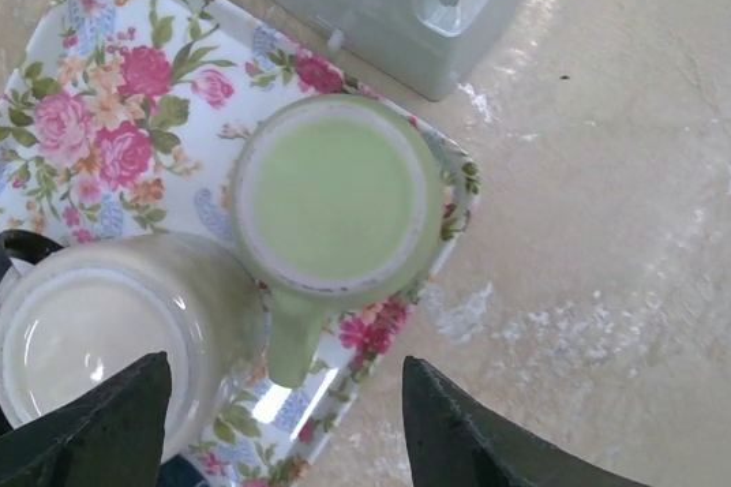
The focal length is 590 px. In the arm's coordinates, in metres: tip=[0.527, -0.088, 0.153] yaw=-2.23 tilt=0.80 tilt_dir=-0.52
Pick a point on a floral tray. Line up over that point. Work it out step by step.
Floral tray: pixel (98, 78)
Spot straight below the gripper: (335, 311)
Gap right in the picture: about -0.114 m
Gap up in the picture: about 0.109 m
Picture right, in the arm's axes = (cos(yaw), sin(yaw)) = (cos(-2.23), sin(-2.23)) = (-0.612, -0.790)
Picture up, in the arm's axes = (-sin(yaw), cos(yaw)) = (0.790, -0.612)
Move = gap right * picture right + gap up * picture up = -0.114 * (-0.612, -0.790) + 0.109 * (0.790, -0.612) = (0.156, 0.023) m
New position = tip + move = (0.527, -0.088) + (0.156, 0.023) = (0.683, -0.065) m
Length of the move = sqrt(0.156^2 + 0.023^2) = 0.158 m
Already lined up (within 0.02 m)? 0.158 >= 0.02, so no
